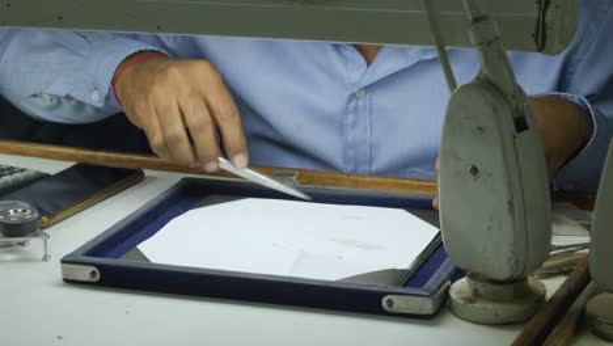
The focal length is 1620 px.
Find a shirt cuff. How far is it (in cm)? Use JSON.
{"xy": [105, 70], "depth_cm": 166.8}
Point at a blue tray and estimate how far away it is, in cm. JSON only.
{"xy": [246, 285], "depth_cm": 126.4}
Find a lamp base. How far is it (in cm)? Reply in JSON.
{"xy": [495, 299], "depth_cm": 122.7}
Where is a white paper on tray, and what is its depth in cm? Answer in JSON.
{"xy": [291, 237], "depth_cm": 136.0}
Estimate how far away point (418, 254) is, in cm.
131.2
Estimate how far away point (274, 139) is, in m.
1.807
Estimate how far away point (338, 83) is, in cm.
175.5
